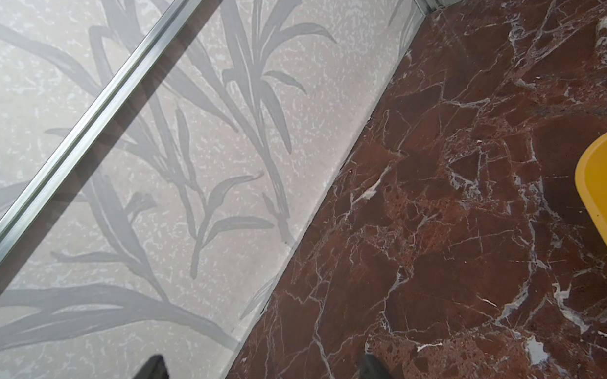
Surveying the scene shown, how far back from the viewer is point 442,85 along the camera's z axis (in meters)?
0.589

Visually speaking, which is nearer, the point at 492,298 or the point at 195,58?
the point at 492,298

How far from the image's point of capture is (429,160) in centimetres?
51.4

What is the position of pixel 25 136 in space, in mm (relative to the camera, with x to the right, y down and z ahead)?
(-378, -67, 402)

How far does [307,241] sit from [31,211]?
419mm

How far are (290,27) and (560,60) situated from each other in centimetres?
40.9

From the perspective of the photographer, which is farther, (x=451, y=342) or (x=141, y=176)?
(x=141, y=176)

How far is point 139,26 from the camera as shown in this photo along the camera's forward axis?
475 mm

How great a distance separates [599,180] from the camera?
12.03 inches

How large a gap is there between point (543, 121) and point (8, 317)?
72.1 centimetres

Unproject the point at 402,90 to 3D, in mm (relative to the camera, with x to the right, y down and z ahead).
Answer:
(186, -179, 664)

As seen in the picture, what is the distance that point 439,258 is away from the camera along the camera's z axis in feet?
1.355

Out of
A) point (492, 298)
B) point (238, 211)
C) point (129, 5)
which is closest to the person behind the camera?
point (492, 298)

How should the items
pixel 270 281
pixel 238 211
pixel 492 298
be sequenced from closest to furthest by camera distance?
pixel 492 298
pixel 238 211
pixel 270 281

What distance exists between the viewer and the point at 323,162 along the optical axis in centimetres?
68.4

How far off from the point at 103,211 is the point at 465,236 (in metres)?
0.490

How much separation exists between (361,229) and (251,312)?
10.07 inches

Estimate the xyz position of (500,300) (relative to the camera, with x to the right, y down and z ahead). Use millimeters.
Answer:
(188, 100, 348)

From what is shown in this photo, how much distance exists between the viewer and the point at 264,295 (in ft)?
2.030

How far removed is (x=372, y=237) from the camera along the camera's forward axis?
0.501m

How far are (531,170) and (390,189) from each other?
17.6cm

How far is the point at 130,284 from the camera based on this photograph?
0.492 m

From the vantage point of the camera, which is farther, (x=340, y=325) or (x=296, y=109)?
(x=296, y=109)
